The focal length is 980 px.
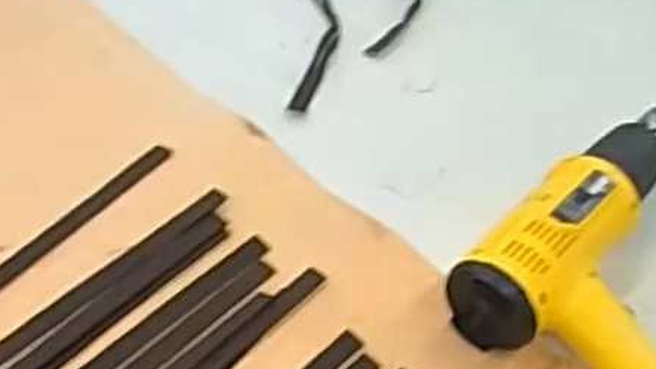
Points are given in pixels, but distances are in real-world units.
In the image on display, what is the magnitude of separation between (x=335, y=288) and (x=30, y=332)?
0.678ft

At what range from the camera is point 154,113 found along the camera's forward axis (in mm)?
769

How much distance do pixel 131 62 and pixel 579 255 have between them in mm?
387

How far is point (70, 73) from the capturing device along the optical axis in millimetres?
793

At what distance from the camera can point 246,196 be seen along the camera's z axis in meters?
0.723

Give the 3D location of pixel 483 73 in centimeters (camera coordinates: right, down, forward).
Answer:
(13.2, -9.4, 84.6)

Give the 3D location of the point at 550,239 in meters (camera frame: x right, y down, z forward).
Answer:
(0.145, 0.036, 0.647)

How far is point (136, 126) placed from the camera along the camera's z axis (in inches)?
29.91

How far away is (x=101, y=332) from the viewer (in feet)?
2.093

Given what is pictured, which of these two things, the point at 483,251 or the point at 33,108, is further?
the point at 33,108

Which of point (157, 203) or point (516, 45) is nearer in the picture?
point (157, 203)

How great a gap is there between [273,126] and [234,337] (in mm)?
197

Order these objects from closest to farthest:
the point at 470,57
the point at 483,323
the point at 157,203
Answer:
the point at 483,323 < the point at 157,203 < the point at 470,57

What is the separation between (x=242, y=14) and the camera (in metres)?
0.864

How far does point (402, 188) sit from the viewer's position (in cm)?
76.1

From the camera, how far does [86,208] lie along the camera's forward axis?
70.7 cm

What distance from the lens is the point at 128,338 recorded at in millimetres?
637

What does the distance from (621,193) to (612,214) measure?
0.019m

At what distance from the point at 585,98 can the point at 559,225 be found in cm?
22.1

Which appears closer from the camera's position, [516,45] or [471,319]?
[471,319]

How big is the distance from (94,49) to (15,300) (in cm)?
25.0

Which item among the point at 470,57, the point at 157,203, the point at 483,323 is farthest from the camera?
the point at 470,57

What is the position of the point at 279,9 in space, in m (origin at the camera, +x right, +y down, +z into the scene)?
(-0.043, -0.154, 0.872)
